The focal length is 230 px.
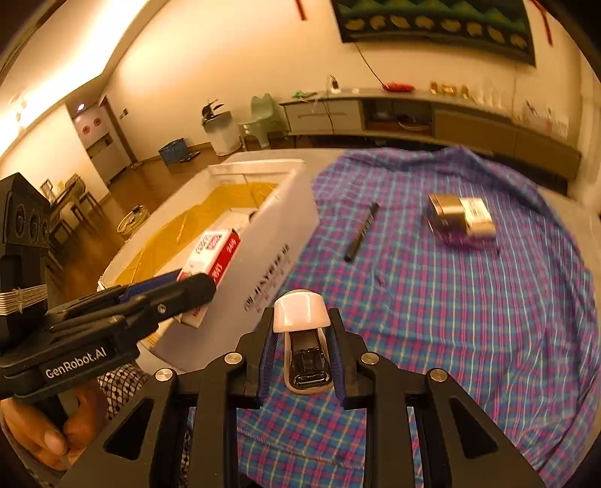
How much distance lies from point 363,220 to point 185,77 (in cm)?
298.8

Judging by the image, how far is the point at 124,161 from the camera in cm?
390.2

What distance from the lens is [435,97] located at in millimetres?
1024

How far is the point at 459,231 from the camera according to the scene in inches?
11.50

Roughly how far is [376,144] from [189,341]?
1805 millimetres

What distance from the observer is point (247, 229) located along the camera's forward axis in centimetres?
23.5

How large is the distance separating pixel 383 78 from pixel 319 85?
0.541 metres

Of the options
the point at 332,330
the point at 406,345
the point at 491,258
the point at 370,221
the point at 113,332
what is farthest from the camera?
the point at 370,221

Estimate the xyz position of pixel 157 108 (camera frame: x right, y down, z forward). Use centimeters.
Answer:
(-219.7, -224.3, 250.0)

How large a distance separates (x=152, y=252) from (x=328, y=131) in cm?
155.5

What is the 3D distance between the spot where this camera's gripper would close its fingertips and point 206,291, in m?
0.060

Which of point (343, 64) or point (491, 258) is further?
point (343, 64)

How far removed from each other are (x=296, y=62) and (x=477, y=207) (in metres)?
1.916

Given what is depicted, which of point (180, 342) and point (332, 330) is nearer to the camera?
point (332, 330)

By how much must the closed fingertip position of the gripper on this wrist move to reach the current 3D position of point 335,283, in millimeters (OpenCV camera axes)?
(45, 2, 170)

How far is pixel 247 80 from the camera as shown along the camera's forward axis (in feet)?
5.659

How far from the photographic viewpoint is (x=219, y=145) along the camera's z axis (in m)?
2.173

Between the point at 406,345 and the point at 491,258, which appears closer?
the point at 406,345

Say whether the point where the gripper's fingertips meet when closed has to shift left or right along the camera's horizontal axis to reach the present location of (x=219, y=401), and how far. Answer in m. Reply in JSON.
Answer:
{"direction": "left", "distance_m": 0.026}

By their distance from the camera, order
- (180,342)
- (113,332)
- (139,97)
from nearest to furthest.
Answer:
(113,332) → (180,342) → (139,97)

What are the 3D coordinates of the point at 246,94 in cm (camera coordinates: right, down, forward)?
(-53.9, -160.4, 185.8)

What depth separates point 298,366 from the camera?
9.8 centimetres

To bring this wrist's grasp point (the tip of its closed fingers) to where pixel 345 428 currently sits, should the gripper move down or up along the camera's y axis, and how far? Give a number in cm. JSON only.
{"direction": "down", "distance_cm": 13.8}

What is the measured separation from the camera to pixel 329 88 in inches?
56.01

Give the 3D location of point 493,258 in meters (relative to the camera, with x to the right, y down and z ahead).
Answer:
(0.288, 0.006, 0.257)

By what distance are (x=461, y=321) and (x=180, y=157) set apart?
11.659ft

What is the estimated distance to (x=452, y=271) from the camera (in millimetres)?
268
